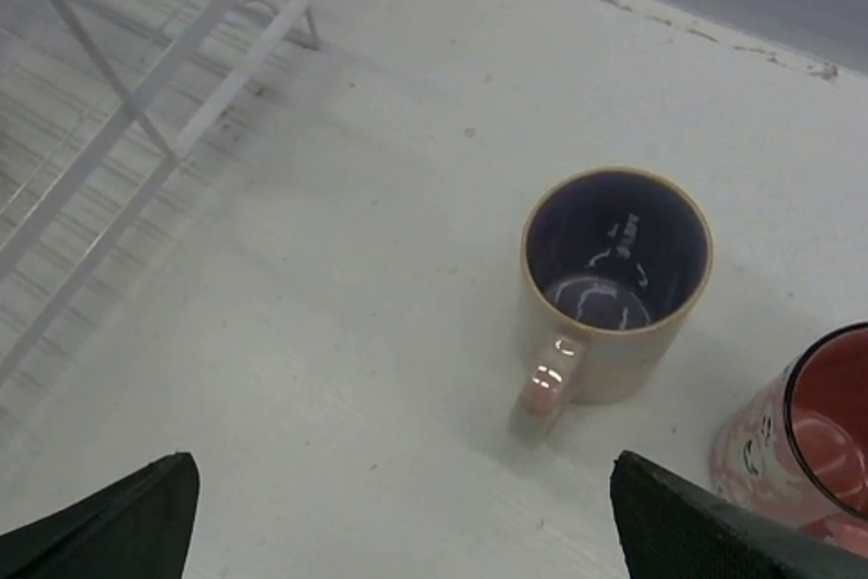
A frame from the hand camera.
Is the pink mug @ x=847, y=450 left or right of the robot hand? right
how much do we shift the wrist sideways to center the fingers on the cream mug @ x=618, y=242
No need to be exact. 114 millimeters to the right
Along the gripper's forward direction, how far do the fingertips have left to the cream mug @ x=618, y=242? No need to be exact. approximately 211 millimeters
What's the camera's distance to the pink mug @ x=847, y=450? No need to be exact. approximately 377 millimeters
